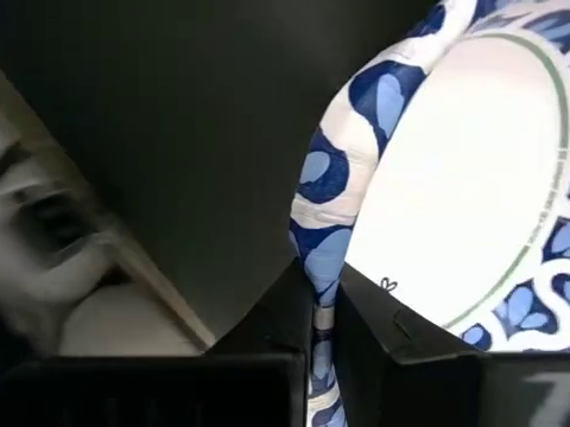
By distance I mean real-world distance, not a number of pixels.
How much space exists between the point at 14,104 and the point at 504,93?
0.32 m

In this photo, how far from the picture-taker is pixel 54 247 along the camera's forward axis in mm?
262

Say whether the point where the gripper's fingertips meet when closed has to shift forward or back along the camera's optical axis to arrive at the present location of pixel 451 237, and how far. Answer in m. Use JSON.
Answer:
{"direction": "forward", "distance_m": 0.061}

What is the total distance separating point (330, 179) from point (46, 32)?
269 millimetres

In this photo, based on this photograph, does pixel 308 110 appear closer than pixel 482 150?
No

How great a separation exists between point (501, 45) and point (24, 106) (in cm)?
30.6

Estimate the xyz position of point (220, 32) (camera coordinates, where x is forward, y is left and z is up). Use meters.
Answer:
(0.226, 0.038, 0.105)

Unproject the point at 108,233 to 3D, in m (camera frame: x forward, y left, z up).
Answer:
(0.301, 0.137, -0.015)

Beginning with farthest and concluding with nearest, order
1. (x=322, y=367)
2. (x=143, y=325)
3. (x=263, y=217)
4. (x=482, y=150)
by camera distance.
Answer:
1. (x=143, y=325)
2. (x=263, y=217)
3. (x=482, y=150)
4. (x=322, y=367)

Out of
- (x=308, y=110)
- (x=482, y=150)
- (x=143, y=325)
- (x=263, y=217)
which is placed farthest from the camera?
(x=143, y=325)

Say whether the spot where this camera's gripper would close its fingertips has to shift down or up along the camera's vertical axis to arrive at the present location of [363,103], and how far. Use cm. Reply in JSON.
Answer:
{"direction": "up", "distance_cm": 4.2}

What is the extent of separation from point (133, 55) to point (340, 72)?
133mm

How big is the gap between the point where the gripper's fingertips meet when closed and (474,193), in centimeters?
9.9

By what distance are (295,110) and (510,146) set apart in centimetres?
11.5

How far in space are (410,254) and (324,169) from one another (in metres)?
0.09

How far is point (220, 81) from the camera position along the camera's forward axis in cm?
23.6

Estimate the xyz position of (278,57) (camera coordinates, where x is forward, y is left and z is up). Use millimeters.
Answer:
(221, 4, 89)

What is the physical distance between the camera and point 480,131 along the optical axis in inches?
6.43

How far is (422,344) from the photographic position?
0.201ft

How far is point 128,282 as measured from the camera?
0.31 metres

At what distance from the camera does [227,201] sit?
26.4 cm

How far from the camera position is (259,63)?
225 mm

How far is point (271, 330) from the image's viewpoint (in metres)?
0.07

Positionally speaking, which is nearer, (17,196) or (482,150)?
(482,150)

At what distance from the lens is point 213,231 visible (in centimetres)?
27.6

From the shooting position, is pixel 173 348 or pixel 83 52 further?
pixel 173 348

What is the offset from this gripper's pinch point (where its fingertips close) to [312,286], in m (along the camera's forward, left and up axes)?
(-0.021, 0.005, 0.003)
